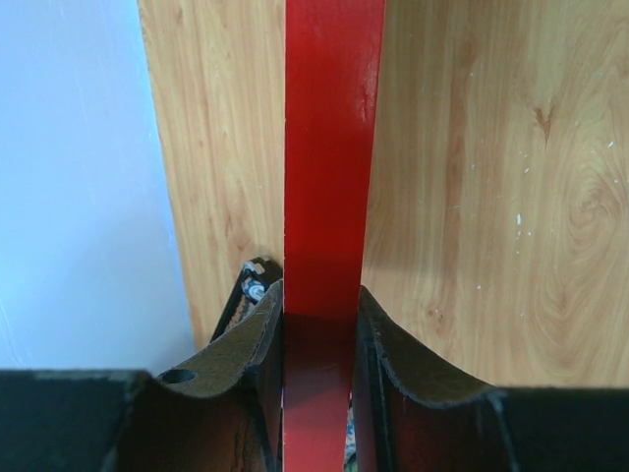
Estimate how far pixel (404, 53) lies from pixel (370, 214) in the physical scene.
[A] 0.147 meters [B] 0.685 meters [C] 0.410 meters [D] 0.246 meters
=> A
From pixel (141, 259), how far is pixel (242, 364)?
[A] 1.070 meters [B] 0.610 meters
=> B
So how far away from us is pixel (242, 364) in this picture?
[A] 0.044 meters [B] 0.078 meters [C] 0.138 meters
=> B
Given pixel (370, 214) and pixel (237, 360), return the one closer to the camera.
[A] pixel (237, 360) [B] pixel (370, 214)
=> A
Does pixel (215, 30) lie beyond 0.21 meters of the camera?
[A] No [B] Yes
=> B
